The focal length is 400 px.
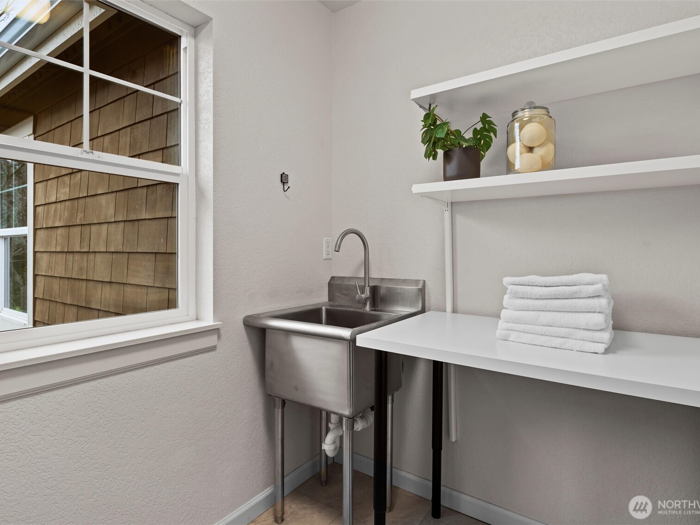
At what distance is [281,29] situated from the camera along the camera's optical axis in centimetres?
182

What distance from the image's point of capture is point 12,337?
1108 millimetres

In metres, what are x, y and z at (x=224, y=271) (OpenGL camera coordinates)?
(-0.49, -0.04, -1.58)

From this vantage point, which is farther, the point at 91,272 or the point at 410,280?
the point at 410,280

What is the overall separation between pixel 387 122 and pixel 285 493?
179 cm

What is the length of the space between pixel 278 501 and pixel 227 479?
0.25 metres

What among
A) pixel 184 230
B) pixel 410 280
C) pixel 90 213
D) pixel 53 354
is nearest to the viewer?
pixel 53 354

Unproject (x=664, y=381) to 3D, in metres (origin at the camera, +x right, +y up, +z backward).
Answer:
(0.67, -0.25, -0.86)

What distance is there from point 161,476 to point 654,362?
1.51 m

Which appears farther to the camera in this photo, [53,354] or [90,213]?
[90,213]

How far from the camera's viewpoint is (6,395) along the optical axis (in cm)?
101

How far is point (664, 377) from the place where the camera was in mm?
886

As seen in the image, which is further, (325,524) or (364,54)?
(364,54)

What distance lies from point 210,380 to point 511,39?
1765 millimetres

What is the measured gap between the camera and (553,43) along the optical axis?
1.51 meters

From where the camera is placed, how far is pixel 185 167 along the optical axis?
153 cm

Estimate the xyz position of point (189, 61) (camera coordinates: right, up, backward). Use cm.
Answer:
(-61, 76, -153)

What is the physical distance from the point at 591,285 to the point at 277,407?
124 centimetres

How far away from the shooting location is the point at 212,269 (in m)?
1.53

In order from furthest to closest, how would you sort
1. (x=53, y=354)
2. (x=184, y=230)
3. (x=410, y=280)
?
1. (x=410, y=280)
2. (x=184, y=230)
3. (x=53, y=354)

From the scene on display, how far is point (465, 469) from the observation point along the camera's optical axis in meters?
1.71

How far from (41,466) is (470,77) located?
68.7 inches

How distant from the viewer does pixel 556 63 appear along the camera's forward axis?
1235mm
